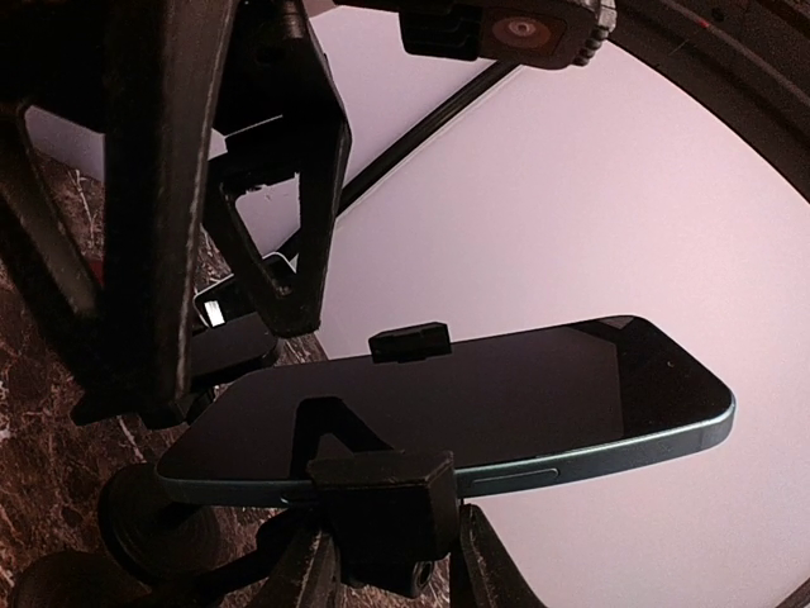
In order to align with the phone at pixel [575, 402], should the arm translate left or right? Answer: right
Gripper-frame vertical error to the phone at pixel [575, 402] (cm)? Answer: up 2.9
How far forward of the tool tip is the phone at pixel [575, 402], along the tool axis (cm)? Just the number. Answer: 1.0
